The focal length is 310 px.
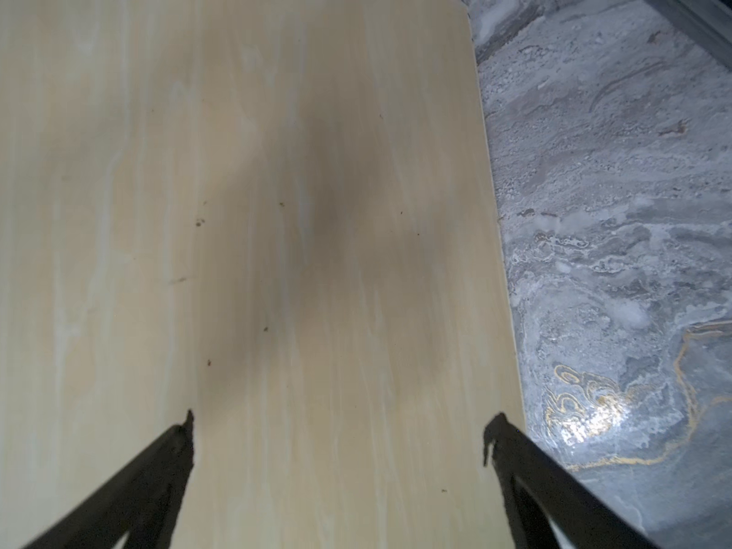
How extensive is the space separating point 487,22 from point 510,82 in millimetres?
55

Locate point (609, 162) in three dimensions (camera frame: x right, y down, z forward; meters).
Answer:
(0.176, -0.076, 0.235)

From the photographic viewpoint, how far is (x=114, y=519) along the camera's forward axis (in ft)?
0.210

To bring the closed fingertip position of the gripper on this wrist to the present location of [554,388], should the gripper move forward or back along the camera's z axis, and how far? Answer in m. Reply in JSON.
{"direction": "forward", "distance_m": 0.143}

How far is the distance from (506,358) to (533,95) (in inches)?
7.66

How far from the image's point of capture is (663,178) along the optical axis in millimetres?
225

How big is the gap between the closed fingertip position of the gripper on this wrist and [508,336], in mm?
193

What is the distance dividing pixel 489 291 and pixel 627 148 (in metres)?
0.132

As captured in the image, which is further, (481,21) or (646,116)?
(481,21)

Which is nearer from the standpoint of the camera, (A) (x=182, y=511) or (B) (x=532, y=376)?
(A) (x=182, y=511)

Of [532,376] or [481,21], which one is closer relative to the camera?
[532,376]

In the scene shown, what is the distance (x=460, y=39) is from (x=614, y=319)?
24.1 cm

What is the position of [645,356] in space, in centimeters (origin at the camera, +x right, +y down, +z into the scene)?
(18.8, 5.2, 22.4)

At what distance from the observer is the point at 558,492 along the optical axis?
0.069 metres

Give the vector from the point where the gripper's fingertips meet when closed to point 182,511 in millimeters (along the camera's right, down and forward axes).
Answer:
(-81, 55, 45)

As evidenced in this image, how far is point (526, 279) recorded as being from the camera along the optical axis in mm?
247

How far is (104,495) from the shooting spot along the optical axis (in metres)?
0.065

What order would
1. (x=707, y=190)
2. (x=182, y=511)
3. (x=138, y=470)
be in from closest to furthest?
(x=138, y=470) → (x=182, y=511) → (x=707, y=190)

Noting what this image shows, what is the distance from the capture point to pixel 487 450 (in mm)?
245

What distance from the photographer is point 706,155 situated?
219 millimetres

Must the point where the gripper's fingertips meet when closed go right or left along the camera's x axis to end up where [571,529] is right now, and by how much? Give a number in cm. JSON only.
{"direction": "right", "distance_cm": 4.7}

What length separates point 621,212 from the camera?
0.758ft

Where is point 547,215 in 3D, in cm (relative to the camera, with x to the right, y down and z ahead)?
(13.7, -4.3, 24.5)

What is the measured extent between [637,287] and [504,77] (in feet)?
0.585

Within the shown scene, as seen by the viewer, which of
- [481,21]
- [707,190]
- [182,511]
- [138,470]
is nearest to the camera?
[138,470]

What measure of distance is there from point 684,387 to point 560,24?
10.17 inches

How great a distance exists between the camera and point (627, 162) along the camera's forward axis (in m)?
0.232
